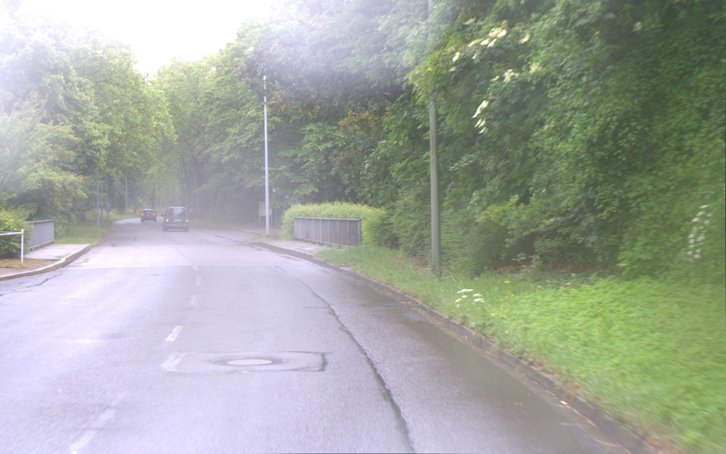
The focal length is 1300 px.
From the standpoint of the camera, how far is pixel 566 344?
12.1m

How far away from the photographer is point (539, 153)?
20027 mm

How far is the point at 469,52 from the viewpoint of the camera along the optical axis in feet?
62.4

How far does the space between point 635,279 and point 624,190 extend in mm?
1285

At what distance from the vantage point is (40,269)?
32672mm

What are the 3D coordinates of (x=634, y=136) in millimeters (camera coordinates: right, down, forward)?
(3466, -1076, 16405)

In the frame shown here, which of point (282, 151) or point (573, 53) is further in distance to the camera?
point (282, 151)

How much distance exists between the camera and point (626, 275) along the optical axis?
18.4 metres

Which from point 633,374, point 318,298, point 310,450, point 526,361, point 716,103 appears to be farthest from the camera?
point 318,298

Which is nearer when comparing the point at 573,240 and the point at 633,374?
the point at 633,374

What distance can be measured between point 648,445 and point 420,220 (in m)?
21.6

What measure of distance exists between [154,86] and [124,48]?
3802mm

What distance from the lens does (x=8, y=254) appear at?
30.6 meters

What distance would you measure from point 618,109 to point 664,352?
5.81 meters

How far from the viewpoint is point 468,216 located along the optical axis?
26.8 metres

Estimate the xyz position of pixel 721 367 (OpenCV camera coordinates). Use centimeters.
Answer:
(269, 108, 967)

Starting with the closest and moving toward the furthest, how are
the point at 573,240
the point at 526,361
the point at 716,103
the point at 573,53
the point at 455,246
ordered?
the point at 526,361, the point at 716,103, the point at 573,53, the point at 573,240, the point at 455,246

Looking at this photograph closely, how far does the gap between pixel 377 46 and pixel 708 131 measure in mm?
16006

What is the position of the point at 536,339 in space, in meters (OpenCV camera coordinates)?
(1.73, 1.14, 12.68)

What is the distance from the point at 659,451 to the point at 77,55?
6054 centimetres

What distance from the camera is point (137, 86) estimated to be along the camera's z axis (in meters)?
72.9

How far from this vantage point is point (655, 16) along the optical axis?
1719 centimetres

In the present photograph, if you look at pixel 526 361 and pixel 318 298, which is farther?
pixel 318 298
